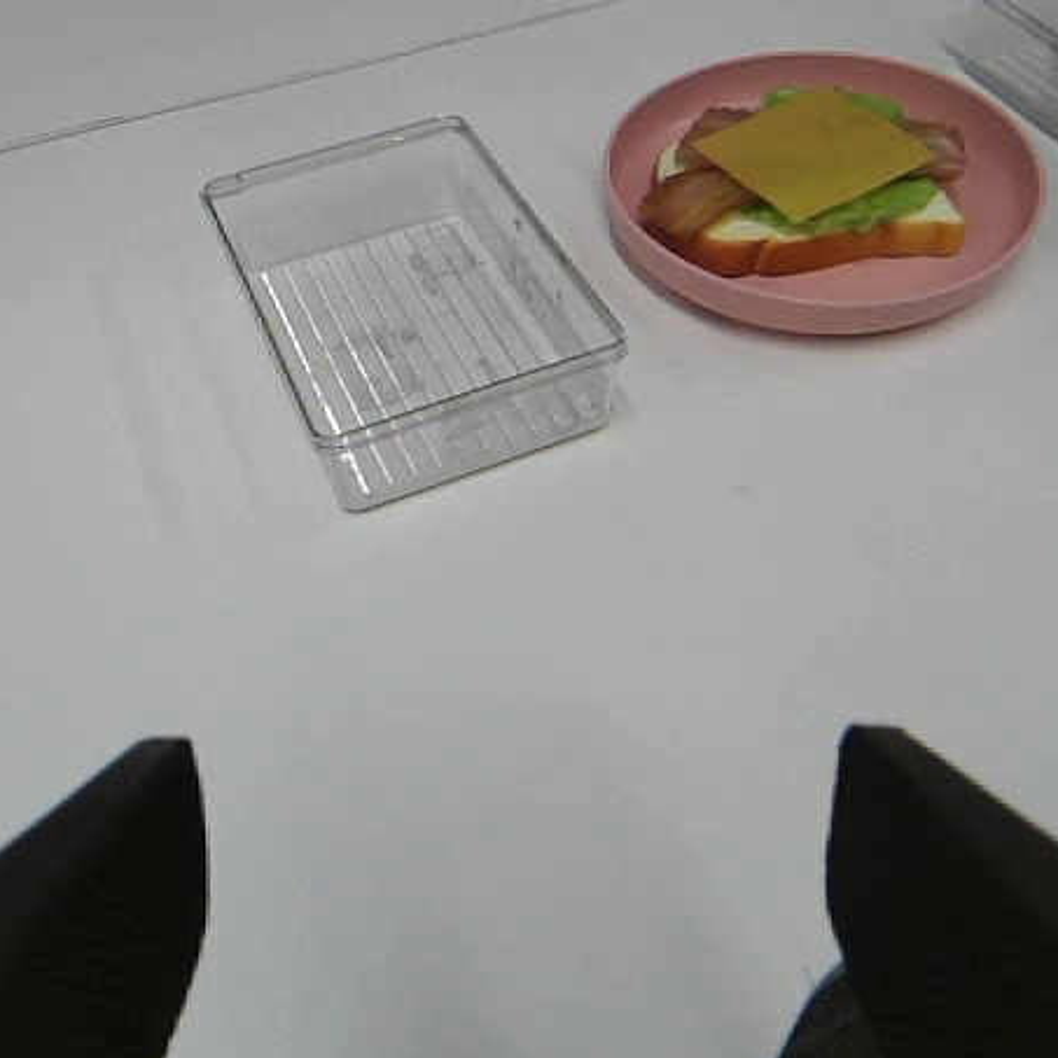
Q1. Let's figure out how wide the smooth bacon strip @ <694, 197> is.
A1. About 44 millimetres

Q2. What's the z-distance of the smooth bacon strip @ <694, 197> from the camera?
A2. About 553 millimetres

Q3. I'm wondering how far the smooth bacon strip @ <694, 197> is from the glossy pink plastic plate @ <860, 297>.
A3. About 92 millimetres

